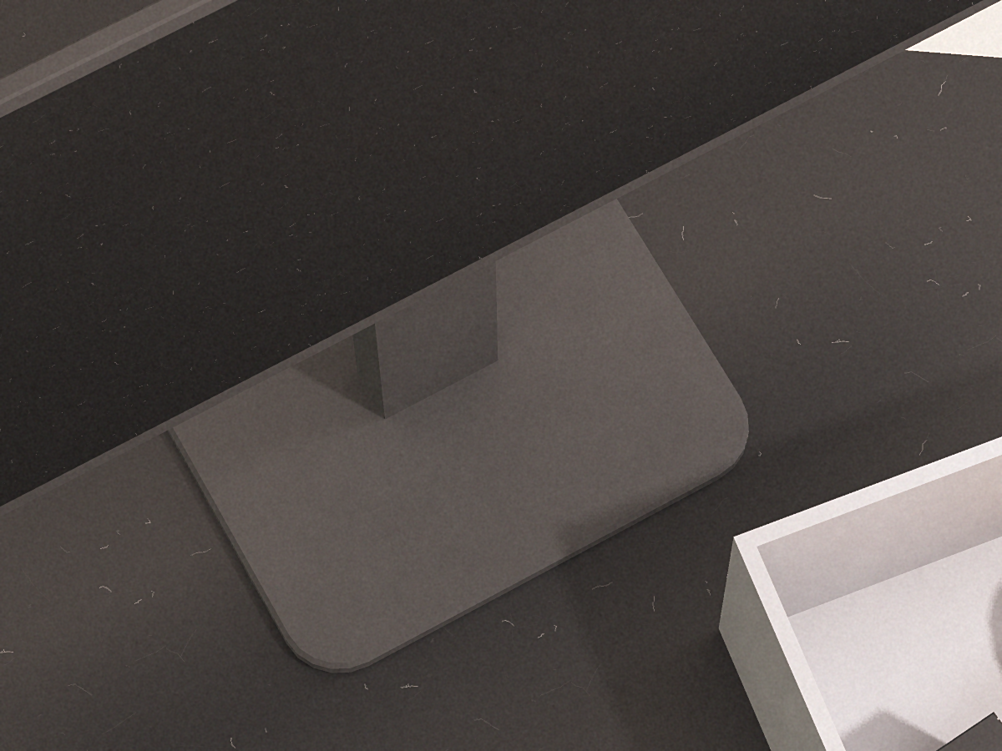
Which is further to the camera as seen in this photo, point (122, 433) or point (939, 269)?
point (939, 269)

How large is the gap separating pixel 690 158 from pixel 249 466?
0.793 ft

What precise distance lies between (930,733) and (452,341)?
25.6 centimetres

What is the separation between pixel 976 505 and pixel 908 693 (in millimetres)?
90

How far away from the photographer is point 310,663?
5.002ft

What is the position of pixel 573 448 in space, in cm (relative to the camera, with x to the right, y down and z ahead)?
(3.1, 3.1, 155.3)

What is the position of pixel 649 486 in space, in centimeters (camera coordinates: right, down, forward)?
(6.3, 4.7, 154.7)

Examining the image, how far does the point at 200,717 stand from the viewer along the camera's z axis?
4.994 ft

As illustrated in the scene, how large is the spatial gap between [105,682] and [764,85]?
14.76 inches

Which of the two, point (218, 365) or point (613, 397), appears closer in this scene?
point (218, 365)

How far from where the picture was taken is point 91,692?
5.008 ft

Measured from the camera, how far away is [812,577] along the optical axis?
1.49 m

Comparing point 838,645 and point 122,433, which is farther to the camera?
point 838,645

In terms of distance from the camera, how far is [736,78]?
4.596 feet

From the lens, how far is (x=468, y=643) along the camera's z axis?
153.3 centimetres

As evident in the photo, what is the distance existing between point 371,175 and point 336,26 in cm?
12.6

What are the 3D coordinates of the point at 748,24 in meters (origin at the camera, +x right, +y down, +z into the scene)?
(0.092, -0.131, 1.362)

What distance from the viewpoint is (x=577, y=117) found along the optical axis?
53.29 inches

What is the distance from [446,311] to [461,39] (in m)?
0.26

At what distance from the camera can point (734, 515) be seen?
1.55 metres

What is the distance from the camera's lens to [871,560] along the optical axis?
1502 mm
